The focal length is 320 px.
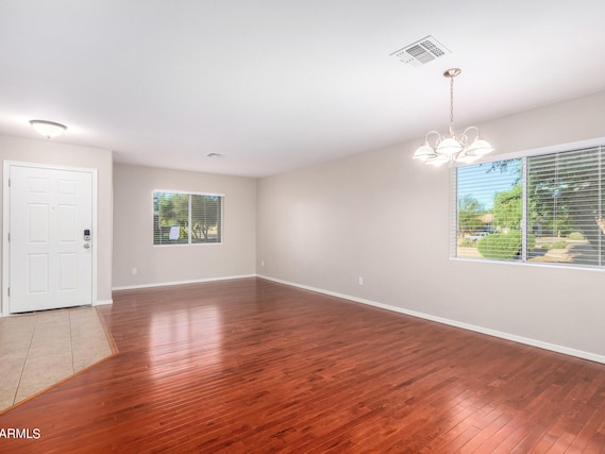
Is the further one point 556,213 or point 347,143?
point 347,143

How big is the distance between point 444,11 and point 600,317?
311 centimetres

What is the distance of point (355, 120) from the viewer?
150 inches

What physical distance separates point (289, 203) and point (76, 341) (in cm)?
464

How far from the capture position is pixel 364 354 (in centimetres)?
319

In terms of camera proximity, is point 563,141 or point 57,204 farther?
point 57,204

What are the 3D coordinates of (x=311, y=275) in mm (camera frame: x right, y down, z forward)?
(181, 1008, 6557)

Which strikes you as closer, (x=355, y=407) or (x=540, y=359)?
(x=355, y=407)

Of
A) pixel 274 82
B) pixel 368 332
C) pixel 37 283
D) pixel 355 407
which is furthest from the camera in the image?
pixel 37 283

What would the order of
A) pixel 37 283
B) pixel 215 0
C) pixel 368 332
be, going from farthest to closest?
pixel 37 283, pixel 368 332, pixel 215 0

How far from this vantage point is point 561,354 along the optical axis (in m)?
3.17

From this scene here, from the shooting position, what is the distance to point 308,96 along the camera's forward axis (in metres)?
3.14

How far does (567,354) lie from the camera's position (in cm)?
316

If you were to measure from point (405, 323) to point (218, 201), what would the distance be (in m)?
5.32

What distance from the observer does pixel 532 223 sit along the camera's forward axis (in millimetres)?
3501

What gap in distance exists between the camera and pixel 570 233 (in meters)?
3.22

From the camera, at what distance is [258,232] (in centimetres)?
824

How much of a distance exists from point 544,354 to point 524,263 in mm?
947

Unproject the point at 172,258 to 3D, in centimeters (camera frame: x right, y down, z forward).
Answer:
(-285, 70, 703)

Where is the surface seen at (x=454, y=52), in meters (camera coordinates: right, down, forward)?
(1.13, -1.30, 2.35)

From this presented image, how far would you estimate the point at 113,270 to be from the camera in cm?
639

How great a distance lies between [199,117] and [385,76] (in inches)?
86.2

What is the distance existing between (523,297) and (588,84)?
2167mm
